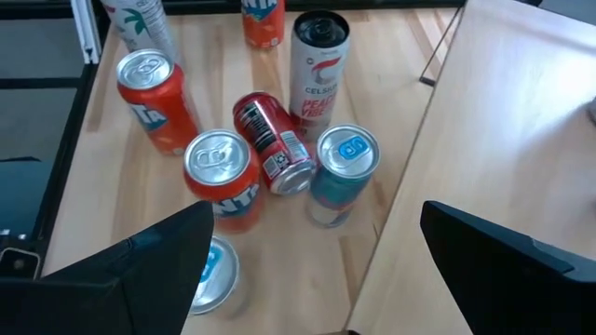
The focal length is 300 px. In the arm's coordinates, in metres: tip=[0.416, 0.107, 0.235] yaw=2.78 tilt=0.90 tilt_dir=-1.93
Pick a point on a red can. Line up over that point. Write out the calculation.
Red can: at (272, 142)
Where the gripper would land: (308, 301)
Error right in the picture ≈ -0.038 m
Error up in the picture ≈ 0.148 m
Picture right, in the arm's axes = (cos(yaw), sin(yaw)) = (cos(2.78), sin(2.78)) = (-0.935, 0.354)
Picture up, in the arm's axes = (-sin(yaw), cos(yaw)) = (-0.354, -0.935)
Move = error right * picture right + error up * picture up = -0.038 * (-0.935, 0.354) + 0.148 * (-0.354, -0.935) = (-0.017, -0.152) m
Target = tip + move = (0.416, 0.107) + (-0.017, -0.152) = (0.399, -0.045) m
Distance to move = sqrt((-0.017)^2 + (-0.152)^2) = 0.153 m
Already lined up (within 0.02 m)? 0.153 >= 0.02, so no
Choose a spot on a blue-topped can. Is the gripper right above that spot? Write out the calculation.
Blue-topped can: at (344, 172)
Where the gripper would land: (308, 301)
Error right in the picture ≈ 0.026 m
Error up in the picture ≈ 0.078 m
Picture right, in the arm's axes = (cos(yaw), sin(yaw)) = (cos(2.78), sin(2.78)) = (-0.935, 0.354)
Picture up, in the arm's axes = (-sin(yaw), cos(yaw)) = (-0.354, -0.935)
Move = error right * picture right + error up * picture up = 0.026 * (-0.935, 0.354) + 0.078 * (-0.354, -0.935) = (-0.052, -0.064) m
Target = tip + move = (0.416, 0.107) + (-0.052, -0.064) = (0.364, 0.043) m
Distance to move = sqrt((-0.052)^2 + (-0.064)^2) = 0.082 m
Lined up (within 0.02 m)? 0.082 >= 0.02, so no
